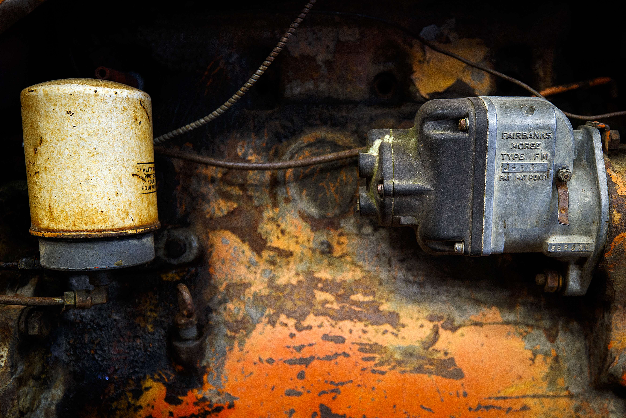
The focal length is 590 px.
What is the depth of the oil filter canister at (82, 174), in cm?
39.9
